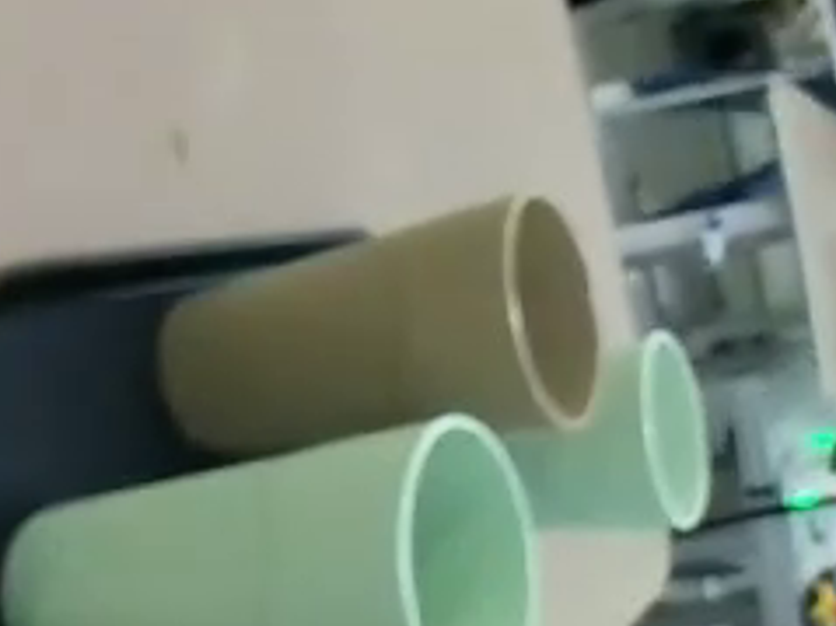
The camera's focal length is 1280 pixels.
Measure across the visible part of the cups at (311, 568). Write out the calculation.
Actual span ≈ 17.3 cm
Edge pixels: (5, 568), (536, 568)
Span in pixels = 536 − 5 = 531 px
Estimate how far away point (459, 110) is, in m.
0.793
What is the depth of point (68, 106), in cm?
47.4
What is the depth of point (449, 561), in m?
0.409
